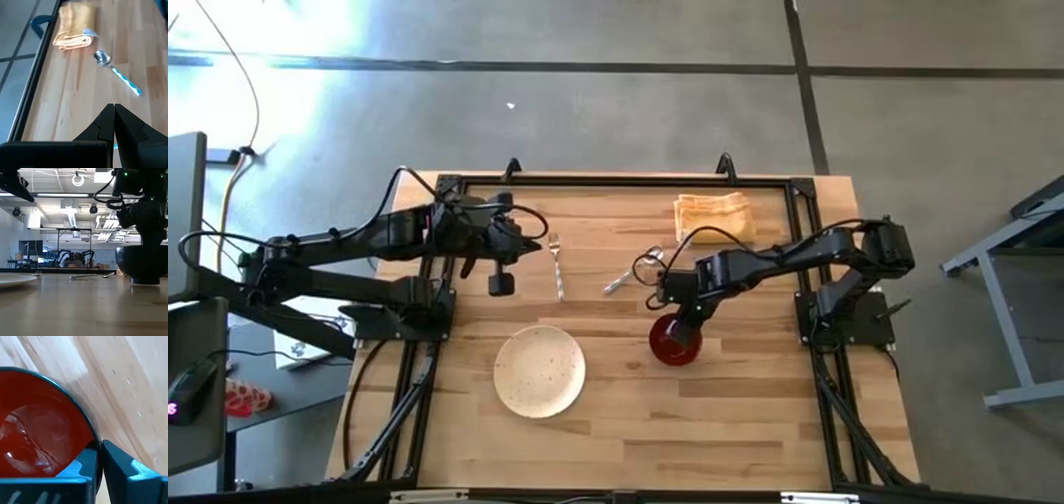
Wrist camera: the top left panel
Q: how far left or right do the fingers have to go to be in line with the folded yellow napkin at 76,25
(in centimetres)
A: 9.7 to the left
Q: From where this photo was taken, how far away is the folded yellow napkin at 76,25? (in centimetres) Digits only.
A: 49.4
